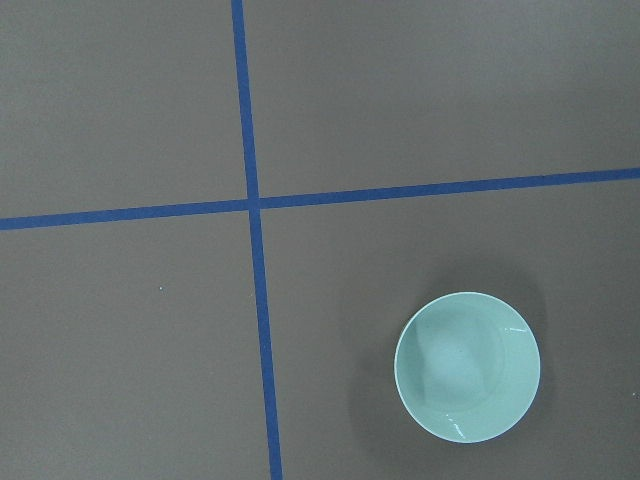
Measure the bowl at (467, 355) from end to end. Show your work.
Actual size: about 12.5 cm
Opposite edges: (467, 292), (467, 442)
Apparent size = 442 - 292 = 150 px
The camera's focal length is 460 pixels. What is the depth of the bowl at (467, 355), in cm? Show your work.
Distance from the camera = focal length * actual size / apparent size = 460 * 12.5 / 150 = 38.3 cm
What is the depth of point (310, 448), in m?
0.409
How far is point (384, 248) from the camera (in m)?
0.420
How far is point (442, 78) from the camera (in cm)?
42.9
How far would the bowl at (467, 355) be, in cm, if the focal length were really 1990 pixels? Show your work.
Distance from the camera = focal length * actual size / apparent size = 1990 * 12.5 / 150 = 165.8 cm
